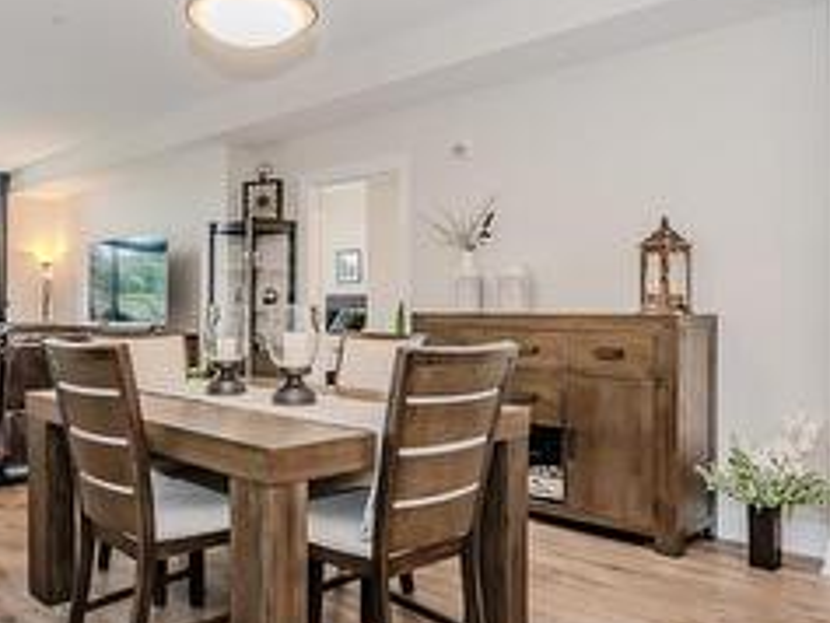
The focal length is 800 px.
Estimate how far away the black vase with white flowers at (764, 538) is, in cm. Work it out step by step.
Edges: (764, 505), (764, 570)
Real span ≈ 26.7 cm
Span in the image = 570 − 505 = 65 px
Depth = focal length × real span ÷ span in the image = 800 × 26.7 ÷ 65 = 328.6 cm
